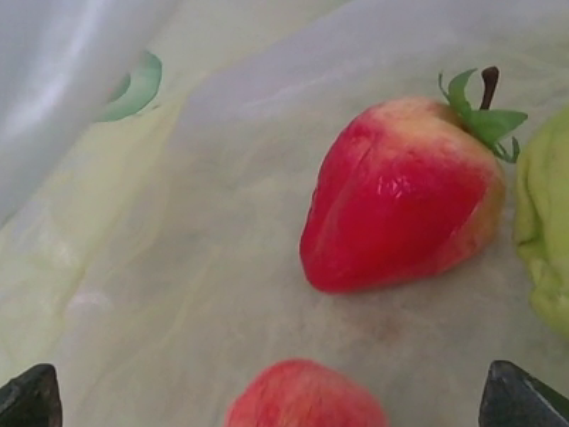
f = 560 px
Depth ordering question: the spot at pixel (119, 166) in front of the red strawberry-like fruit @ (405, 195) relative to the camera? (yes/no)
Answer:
No
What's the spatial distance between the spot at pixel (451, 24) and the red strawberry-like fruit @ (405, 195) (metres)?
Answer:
0.157 m
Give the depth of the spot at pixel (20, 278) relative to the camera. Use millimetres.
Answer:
Roughly 281 mm from the viewpoint.
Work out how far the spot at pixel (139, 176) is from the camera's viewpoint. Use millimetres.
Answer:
The camera is 304 mm from the spot at pixel (139, 176).
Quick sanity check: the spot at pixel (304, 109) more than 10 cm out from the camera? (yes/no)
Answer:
Yes
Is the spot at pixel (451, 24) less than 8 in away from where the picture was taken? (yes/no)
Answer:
No
